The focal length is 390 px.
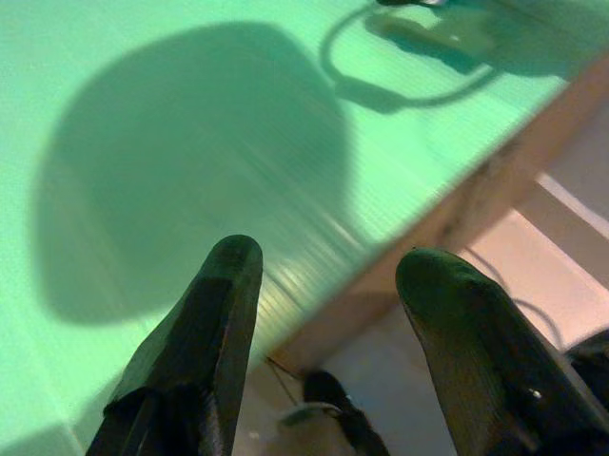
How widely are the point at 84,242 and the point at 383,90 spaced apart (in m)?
0.161

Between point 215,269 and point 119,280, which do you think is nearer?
point 215,269

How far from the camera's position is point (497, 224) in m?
0.727

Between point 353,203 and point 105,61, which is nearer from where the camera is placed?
point 353,203

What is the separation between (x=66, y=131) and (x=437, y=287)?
0.689 feet

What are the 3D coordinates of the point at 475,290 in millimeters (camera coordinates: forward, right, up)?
(73, 32, -12)

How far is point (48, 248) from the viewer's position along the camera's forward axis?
17.5 cm

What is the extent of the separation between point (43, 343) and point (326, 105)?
164 mm

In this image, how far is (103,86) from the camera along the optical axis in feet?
0.715

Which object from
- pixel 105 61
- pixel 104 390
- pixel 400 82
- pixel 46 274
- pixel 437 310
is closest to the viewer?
pixel 437 310

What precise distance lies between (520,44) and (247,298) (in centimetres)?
20.9

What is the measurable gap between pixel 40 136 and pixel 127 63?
63 mm

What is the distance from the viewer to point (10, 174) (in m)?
0.197

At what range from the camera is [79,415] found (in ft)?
0.461

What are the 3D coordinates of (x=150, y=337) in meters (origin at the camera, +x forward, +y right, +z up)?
(0.068, -0.028, -0.019)

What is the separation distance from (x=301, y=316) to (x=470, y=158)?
0.351 ft

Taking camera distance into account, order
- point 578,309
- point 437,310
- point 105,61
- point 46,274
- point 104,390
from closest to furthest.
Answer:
point 437,310 → point 104,390 → point 46,274 → point 105,61 → point 578,309

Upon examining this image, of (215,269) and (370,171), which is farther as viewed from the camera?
(370,171)

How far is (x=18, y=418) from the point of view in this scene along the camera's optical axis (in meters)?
0.142

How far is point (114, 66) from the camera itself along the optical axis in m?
0.224

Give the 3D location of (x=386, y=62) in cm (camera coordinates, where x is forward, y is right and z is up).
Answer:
(20.4, 4.1, 8.8)

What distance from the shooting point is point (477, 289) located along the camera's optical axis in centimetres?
7.4

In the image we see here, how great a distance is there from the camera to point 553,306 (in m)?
0.651
